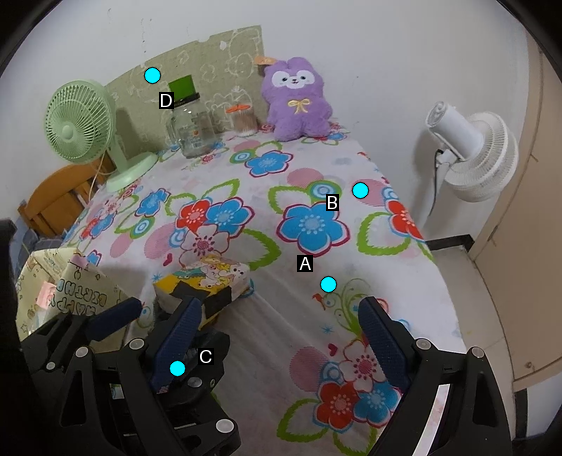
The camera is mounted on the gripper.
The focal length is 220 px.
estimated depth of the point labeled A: 18.9 centimetres
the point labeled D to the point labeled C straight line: 64.1 centimetres
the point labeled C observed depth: 7.7 centimetres
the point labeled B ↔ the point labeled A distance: 15.0 centimetres
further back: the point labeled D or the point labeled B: the point labeled D
